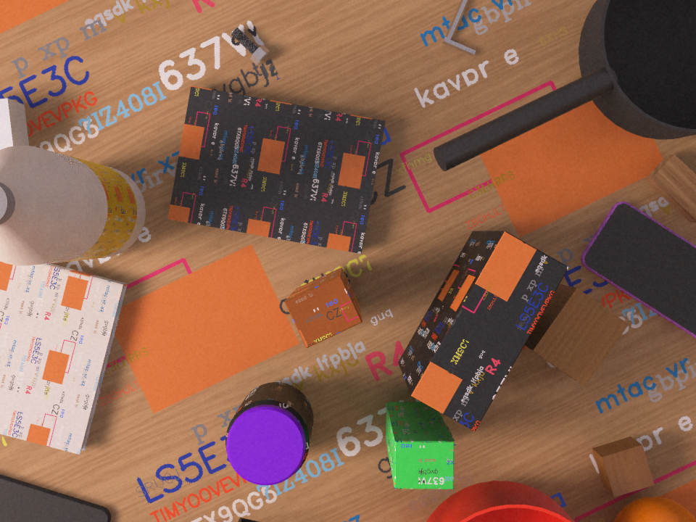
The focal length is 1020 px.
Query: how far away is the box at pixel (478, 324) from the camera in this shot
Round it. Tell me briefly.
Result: 78 centimeters from the camera.
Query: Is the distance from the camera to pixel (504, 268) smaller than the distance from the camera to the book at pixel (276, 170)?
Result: yes
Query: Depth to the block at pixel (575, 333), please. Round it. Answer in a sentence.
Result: It's 89 centimeters away.
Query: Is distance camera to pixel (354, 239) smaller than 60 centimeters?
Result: no
